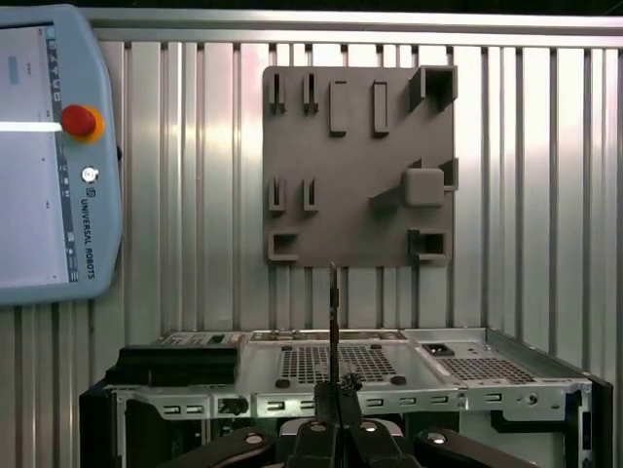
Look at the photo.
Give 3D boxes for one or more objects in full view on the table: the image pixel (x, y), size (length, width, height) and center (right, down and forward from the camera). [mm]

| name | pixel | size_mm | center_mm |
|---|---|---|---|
| gray plastic fixture plate | [360, 166] | [212, 205, 145] | [54, -73, 355] |

